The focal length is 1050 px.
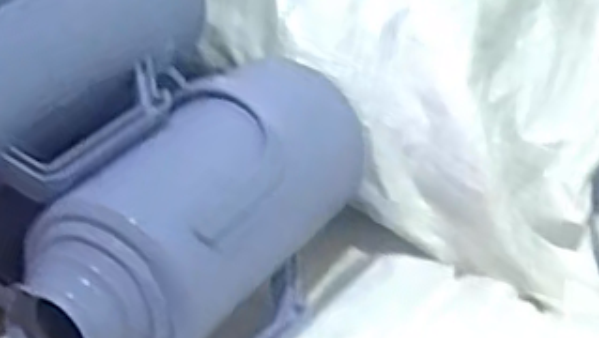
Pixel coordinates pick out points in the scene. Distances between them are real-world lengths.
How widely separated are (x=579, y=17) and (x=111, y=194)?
21.34 inches

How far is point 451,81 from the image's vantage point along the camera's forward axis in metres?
0.938

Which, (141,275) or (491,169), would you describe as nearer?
(141,275)

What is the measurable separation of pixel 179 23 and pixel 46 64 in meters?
0.154

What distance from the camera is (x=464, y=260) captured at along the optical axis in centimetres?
93.3

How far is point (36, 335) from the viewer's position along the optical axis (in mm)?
734

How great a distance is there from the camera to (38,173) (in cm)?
77.0

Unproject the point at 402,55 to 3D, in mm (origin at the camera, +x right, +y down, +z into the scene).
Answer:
(93, -103, 966)

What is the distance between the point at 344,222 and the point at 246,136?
22.4 centimetres

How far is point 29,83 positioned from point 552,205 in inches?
18.63

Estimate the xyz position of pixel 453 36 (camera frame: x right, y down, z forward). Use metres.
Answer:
(0.136, -0.117, 0.952)

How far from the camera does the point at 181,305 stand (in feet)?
2.496

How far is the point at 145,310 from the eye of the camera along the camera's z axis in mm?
745

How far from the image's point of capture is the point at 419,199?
3.162ft

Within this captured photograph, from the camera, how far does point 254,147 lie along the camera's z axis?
0.826m

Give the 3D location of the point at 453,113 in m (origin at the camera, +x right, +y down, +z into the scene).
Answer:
(0.134, -0.048, 0.931)

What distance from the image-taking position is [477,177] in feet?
3.064

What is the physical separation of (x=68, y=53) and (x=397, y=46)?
0.999 ft

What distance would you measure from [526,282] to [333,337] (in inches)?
7.37
